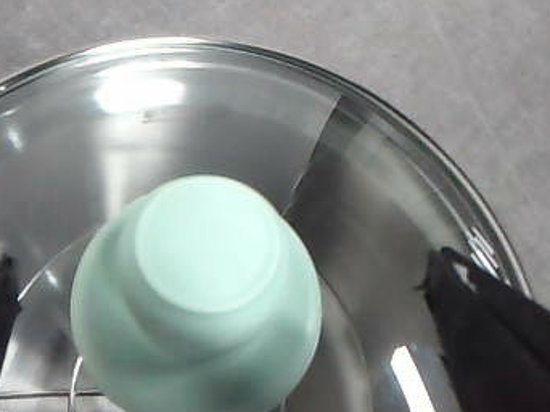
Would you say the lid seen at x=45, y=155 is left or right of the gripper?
left
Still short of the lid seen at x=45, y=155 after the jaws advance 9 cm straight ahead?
no
